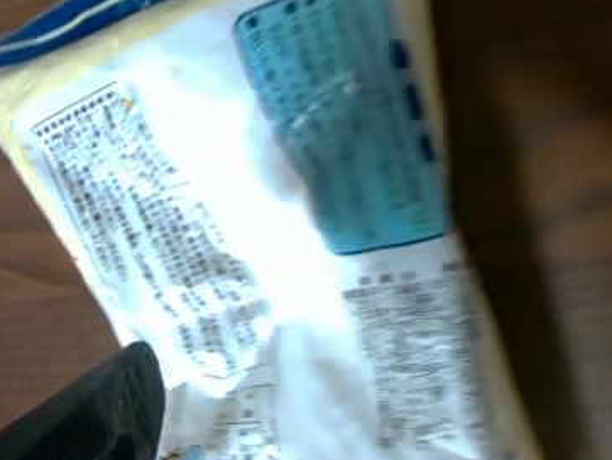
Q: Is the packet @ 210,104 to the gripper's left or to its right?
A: Left.
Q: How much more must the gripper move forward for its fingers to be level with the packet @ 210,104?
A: 5.1 cm.
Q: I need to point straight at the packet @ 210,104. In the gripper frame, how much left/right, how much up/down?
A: Left 4.1 cm, then up 3.4 cm.
